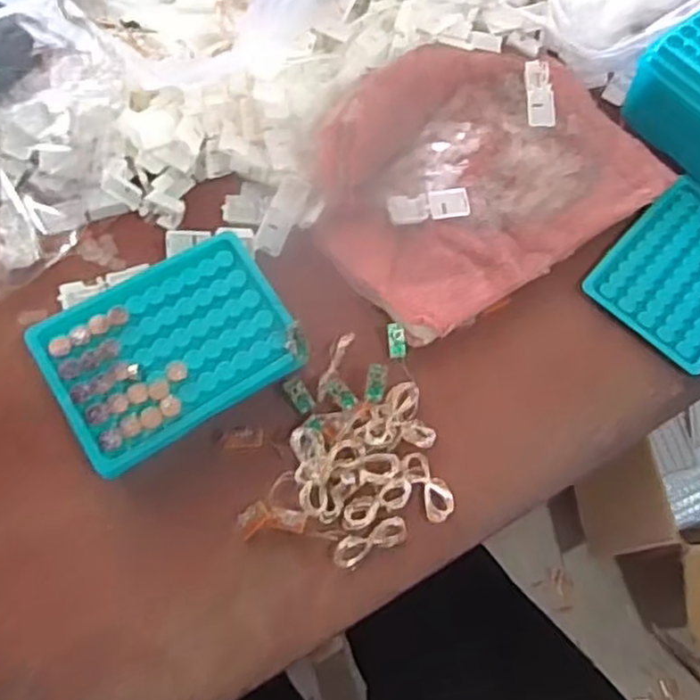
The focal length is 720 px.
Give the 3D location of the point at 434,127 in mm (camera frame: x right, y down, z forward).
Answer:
(65, -166, 516)

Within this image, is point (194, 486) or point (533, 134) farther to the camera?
point (533, 134)

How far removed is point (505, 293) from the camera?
46.5cm

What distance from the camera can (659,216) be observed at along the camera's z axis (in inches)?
19.35

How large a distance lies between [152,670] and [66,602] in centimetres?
6.0

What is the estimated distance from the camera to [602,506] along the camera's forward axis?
1.032 meters

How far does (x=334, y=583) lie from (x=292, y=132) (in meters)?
0.282

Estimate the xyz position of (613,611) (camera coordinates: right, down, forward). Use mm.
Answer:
(408, 397, 1093)

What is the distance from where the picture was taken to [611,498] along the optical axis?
1023 millimetres

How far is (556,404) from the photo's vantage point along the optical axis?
1.470ft

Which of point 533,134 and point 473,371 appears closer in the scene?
point 473,371

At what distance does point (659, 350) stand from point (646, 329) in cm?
1.6

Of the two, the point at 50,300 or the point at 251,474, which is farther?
the point at 50,300

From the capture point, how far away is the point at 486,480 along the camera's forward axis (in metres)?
0.424

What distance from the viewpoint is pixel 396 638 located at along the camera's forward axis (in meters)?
0.626

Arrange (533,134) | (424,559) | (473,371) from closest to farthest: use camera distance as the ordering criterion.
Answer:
1. (424,559)
2. (473,371)
3. (533,134)

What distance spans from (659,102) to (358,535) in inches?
14.40

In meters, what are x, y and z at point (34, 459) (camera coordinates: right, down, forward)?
(-0.177, 0.061, 0.439)

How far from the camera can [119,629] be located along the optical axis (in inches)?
16.08

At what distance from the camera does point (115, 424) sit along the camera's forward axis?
417 millimetres

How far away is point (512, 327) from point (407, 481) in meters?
0.125

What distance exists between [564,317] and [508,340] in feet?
0.140

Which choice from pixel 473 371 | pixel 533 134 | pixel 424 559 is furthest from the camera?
pixel 533 134
